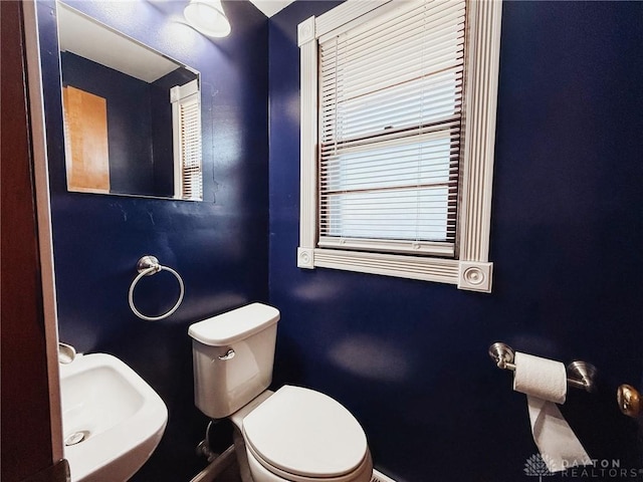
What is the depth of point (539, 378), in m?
0.794
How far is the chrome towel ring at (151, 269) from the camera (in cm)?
99.3
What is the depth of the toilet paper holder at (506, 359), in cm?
80.8
